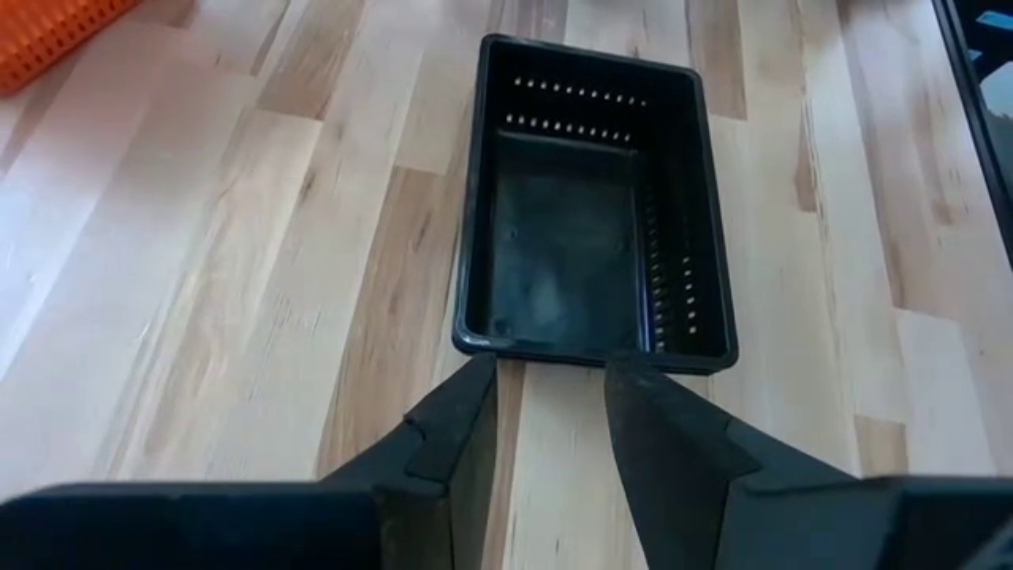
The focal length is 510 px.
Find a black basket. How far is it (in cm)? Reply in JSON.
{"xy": [592, 282], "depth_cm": 27.7}
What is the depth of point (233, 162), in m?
0.272
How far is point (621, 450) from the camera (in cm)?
9.4
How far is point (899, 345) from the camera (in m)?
0.300
